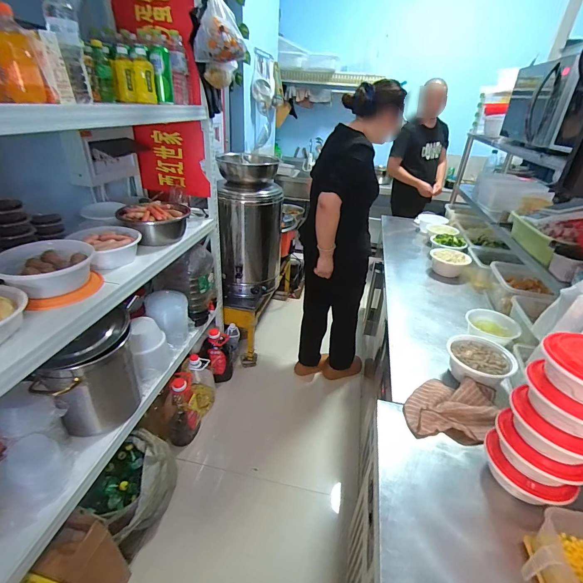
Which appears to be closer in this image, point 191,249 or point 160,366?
point 160,366

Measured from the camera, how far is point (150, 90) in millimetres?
1066

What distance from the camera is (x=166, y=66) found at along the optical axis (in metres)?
1.10

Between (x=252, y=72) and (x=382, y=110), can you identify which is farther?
(x=252, y=72)

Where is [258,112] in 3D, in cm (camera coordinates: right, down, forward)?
(-25.7, -141.1, 261.2)

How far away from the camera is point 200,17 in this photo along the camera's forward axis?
1.20 metres

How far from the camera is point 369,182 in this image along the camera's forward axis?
143.5cm

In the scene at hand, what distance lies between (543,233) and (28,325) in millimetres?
1570

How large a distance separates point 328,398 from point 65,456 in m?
1.29

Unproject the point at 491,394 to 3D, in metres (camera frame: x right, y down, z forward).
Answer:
(0.557, 0.287, 0.927)

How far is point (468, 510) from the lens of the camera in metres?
0.67

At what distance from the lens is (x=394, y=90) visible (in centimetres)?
141.9

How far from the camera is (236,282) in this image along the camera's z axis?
2.05 metres

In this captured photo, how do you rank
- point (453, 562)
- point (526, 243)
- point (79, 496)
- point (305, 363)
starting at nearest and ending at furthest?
point (453, 562) → point (79, 496) → point (526, 243) → point (305, 363)

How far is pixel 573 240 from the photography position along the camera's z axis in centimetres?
106.2

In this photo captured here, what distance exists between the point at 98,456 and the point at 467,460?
44.76 inches

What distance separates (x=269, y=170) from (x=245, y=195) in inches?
7.78

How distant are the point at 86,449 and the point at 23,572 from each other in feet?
1.05

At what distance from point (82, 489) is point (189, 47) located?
161.0 centimetres

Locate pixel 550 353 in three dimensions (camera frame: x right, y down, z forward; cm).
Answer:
(46.3, 11.0, 59.4)

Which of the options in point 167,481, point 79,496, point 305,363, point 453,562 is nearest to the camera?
point 453,562

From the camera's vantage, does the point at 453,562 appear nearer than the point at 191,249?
Yes

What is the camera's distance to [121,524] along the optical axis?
1.19 meters
